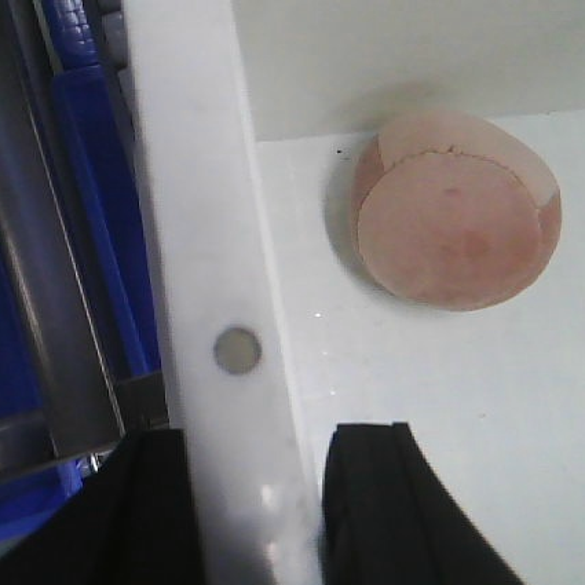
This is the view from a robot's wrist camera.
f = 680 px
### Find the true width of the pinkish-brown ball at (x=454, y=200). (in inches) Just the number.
3.7

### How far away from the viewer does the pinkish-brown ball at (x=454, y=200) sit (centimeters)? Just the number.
28.0

